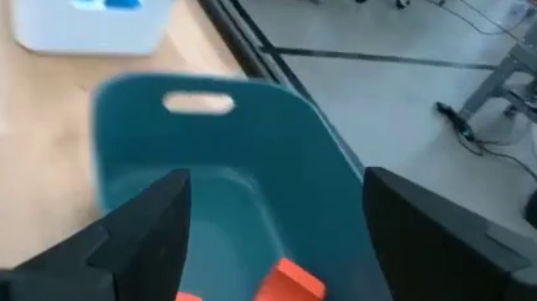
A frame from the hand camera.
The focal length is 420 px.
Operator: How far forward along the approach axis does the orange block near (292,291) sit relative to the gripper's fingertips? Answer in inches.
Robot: approx. 3in
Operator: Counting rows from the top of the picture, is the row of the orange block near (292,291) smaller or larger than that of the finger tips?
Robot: larger
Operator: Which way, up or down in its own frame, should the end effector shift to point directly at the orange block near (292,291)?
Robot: down
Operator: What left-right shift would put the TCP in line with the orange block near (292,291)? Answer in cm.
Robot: right 2cm
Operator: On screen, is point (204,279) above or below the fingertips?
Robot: below
